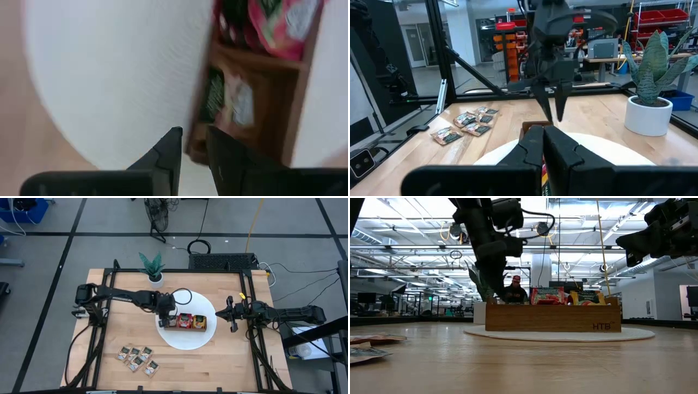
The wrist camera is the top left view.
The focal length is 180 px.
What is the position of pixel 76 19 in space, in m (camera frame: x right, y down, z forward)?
(-0.108, -0.088, 0.190)

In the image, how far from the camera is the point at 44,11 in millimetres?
191

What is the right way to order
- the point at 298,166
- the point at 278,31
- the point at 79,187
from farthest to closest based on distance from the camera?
1. the point at 298,166
2. the point at 278,31
3. the point at 79,187

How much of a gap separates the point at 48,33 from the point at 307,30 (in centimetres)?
24.4

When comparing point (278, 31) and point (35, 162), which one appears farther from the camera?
point (35, 162)

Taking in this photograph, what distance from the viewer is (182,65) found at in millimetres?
185

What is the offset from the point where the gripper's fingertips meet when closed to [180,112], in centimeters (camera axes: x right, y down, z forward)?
(-0.5, -0.6, 7.4)

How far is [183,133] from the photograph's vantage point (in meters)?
0.181

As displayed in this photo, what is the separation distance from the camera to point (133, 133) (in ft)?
0.605

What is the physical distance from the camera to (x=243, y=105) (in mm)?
142

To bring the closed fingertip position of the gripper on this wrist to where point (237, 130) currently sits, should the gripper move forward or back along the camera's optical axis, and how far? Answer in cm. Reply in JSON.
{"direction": "forward", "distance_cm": 3.2}

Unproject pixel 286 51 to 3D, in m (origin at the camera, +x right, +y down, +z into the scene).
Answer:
(0.082, -0.036, 0.128)

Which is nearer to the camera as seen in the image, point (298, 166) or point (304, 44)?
point (304, 44)

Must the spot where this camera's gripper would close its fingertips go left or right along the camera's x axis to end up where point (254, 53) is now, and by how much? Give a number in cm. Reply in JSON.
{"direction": "right", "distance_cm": 4.9}

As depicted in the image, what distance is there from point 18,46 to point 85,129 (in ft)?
0.392

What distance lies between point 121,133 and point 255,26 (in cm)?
15.7

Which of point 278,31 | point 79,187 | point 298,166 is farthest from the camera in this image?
point 298,166

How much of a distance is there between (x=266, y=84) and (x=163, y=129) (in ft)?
0.345

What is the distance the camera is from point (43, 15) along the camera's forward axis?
0.191 metres

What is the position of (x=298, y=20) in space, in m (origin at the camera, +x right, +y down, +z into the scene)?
(0.088, -0.057, 0.124)

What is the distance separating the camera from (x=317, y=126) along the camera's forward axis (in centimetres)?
18.0

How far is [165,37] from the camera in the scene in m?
0.187

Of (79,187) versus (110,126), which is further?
(110,126)

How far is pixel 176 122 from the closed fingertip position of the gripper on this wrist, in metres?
0.074

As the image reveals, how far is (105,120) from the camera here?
18.6 centimetres

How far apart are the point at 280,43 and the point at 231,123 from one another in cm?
6.9

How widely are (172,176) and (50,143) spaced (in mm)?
185
